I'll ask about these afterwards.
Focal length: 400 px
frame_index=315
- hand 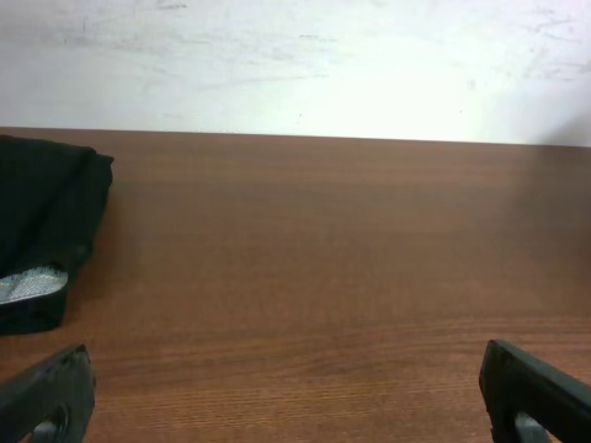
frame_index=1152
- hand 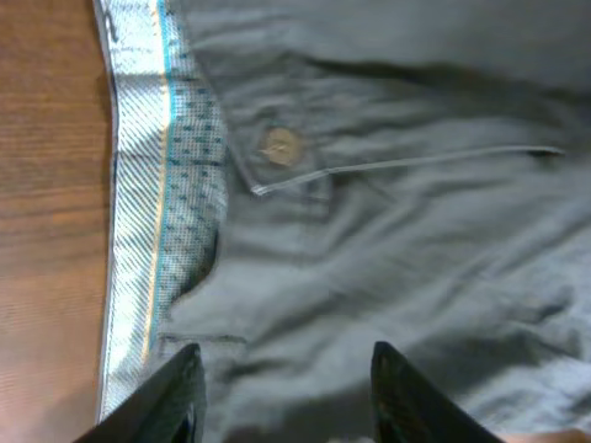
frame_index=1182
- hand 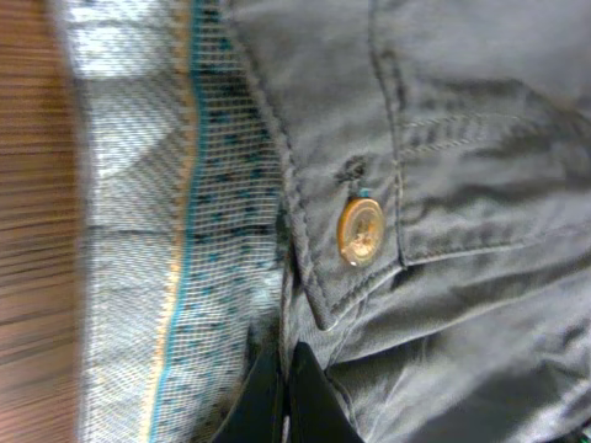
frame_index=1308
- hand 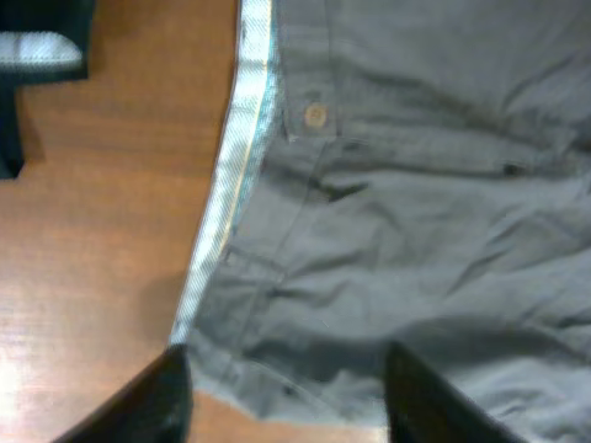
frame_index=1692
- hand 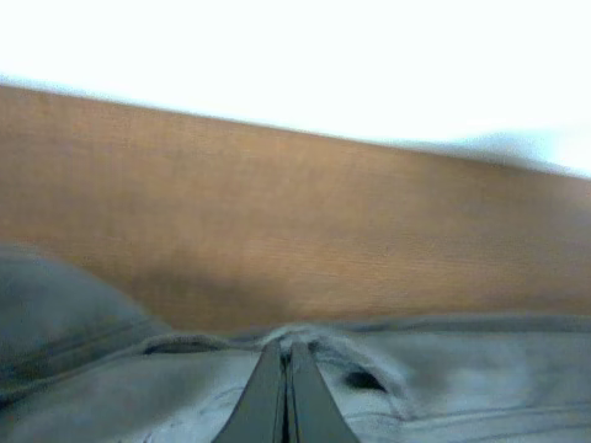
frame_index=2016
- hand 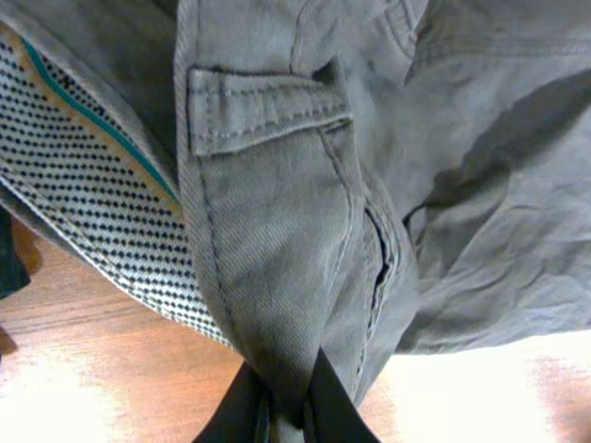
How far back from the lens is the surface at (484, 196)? 0.301 meters
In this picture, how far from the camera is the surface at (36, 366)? 0.310 meters
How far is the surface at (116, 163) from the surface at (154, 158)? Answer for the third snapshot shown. 0.007 meters
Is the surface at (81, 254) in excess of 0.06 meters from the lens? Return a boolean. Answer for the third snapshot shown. True
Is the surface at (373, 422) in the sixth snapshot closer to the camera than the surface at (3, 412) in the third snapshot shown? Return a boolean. False
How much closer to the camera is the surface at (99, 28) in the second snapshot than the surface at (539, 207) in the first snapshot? 0.364 meters
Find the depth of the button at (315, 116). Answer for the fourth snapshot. 0.279 meters
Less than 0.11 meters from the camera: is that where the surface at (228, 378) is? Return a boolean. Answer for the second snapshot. False
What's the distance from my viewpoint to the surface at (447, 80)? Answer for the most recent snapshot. 0.286 meters
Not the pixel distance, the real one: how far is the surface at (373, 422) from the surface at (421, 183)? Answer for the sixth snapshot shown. 0.231 meters
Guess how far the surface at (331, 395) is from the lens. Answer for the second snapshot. 0.250 meters
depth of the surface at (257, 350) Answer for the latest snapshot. 0.089 meters
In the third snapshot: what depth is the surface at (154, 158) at 0.083 meters
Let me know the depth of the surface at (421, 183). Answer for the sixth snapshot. 0.303 meters
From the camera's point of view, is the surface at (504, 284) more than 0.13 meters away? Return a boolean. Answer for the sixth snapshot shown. True
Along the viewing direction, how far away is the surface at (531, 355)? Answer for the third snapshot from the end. 0.300 meters
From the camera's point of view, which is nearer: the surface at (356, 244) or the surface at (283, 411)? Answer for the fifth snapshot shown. The surface at (283, 411)
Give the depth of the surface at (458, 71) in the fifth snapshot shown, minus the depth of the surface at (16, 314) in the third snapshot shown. 0.150 meters
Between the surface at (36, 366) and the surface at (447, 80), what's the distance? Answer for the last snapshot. 0.381 meters
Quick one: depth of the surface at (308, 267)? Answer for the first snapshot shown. 0.373 meters
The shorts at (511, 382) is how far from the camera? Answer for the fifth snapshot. 0.215 meters
